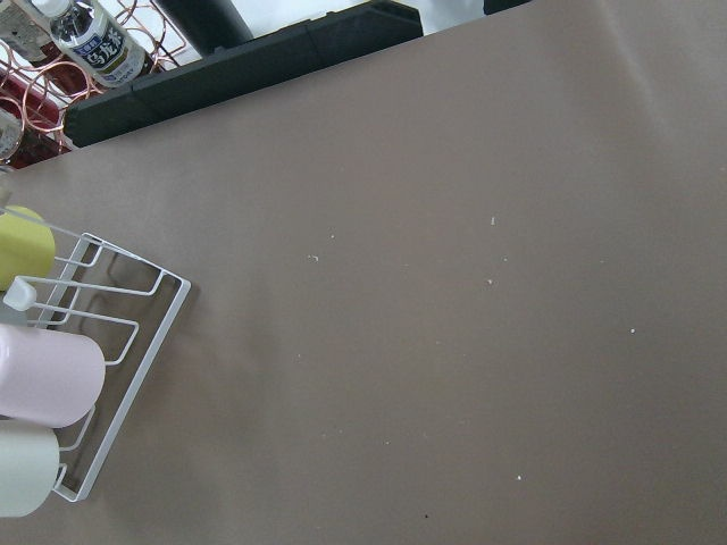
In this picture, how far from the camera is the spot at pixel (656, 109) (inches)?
18.0 in, roughly.
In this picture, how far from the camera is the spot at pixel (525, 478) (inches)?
16.5 in, roughly.
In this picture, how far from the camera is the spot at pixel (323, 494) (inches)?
17.6 in, roughly.
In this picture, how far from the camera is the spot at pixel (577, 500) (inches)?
16.0 in, roughly.
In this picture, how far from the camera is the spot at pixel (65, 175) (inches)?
22.5 in, roughly.
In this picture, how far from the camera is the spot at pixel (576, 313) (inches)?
17.2 in, roughly.
